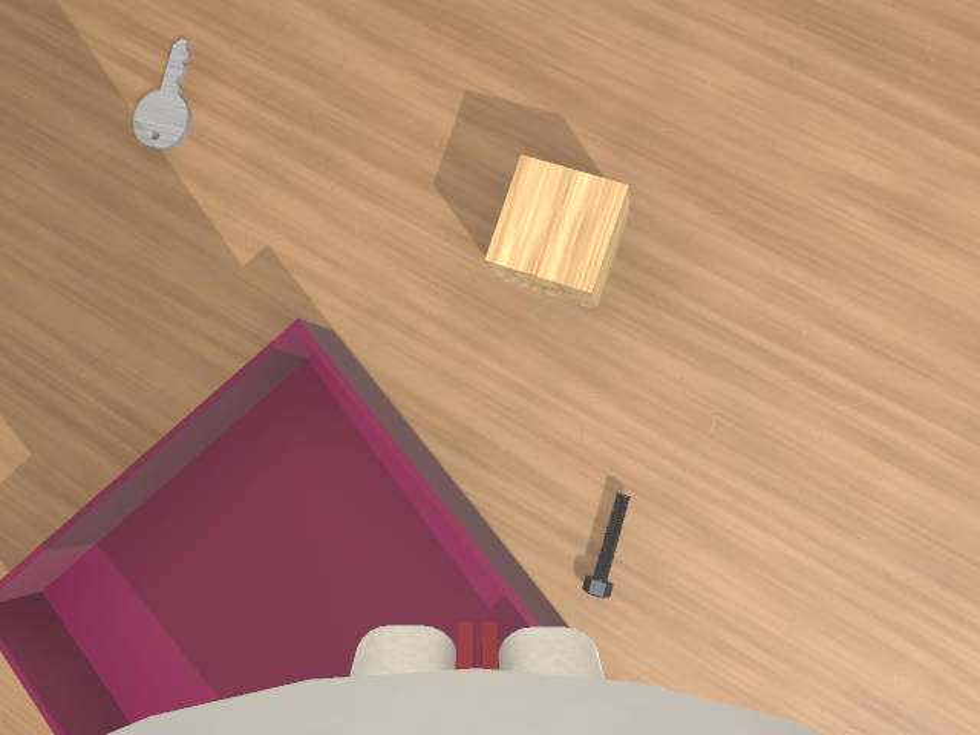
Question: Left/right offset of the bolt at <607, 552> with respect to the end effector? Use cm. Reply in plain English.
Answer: Roughly 4.6 centimeters to the right.

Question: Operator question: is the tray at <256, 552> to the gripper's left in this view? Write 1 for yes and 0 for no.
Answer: 1

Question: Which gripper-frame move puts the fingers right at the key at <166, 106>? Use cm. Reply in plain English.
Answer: 13.6 centimeters to the left, 9.3 centimeters up and 27.7 centimeters forward, relative to the hand.

